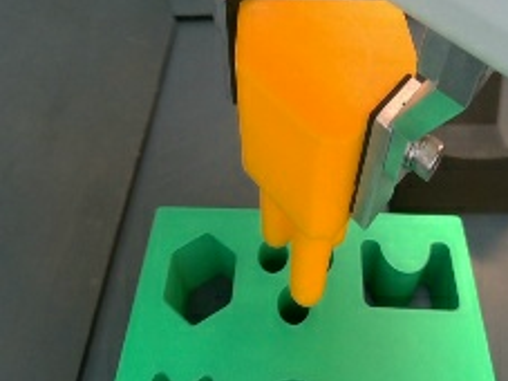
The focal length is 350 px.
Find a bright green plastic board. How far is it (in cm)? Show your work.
Position in the image: (372, 364)
Edges: (124, 350), (486, 350)
Span in the image = 486 - 124 = 362 px
Actual span: about 22.6 cm
Distance from the camera = focal length * actual span / span in the image = 350 * 22.6 / 362 = 21.9 cm
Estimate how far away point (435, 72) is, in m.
0.088
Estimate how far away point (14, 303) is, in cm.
23.6
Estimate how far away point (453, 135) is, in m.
0.342
